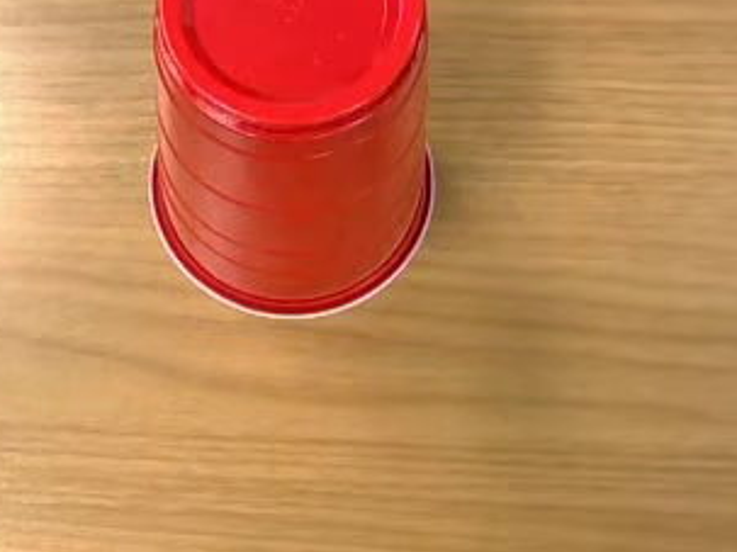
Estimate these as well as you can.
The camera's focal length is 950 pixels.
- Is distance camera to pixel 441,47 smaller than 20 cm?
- no
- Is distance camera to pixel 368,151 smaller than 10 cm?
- no
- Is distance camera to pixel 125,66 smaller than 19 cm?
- no
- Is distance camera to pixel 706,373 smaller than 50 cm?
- yes
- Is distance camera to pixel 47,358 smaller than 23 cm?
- no
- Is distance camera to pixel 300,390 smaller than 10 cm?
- no
